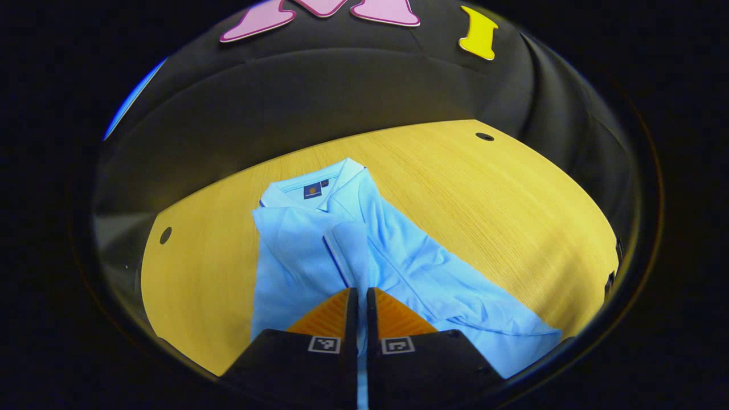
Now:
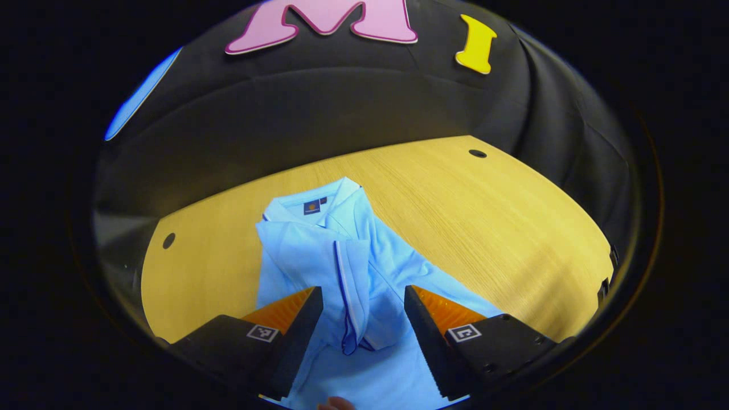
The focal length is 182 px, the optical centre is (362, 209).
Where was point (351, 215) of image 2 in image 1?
[355, 198]
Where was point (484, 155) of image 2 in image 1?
[491, 138]
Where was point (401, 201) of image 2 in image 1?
[409, 183]
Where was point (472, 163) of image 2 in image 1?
[480, 145]
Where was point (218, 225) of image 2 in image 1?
[214, 214]
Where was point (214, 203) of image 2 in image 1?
[211, 192]
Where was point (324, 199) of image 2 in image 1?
[326, 182]
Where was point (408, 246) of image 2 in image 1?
[419, 231]
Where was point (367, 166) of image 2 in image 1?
[370, 148]
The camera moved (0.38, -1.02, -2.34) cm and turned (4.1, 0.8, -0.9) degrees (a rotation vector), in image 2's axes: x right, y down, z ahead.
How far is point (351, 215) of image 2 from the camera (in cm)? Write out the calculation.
In image 1: (355, 198)
Lens distortion: small
Without the rotation = (355, 198) rotated by (-4.1, -0.8, 0.9) degrees = (353, 211)
Disparity in y = 211 - 215 = -4 px, too small to triangulate
Depth ~ 26.5 cm
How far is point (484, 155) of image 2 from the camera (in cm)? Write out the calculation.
In image 1: (491, 138)
Lens distortion: too large to triangulate
Depth ~ 41.3 cm
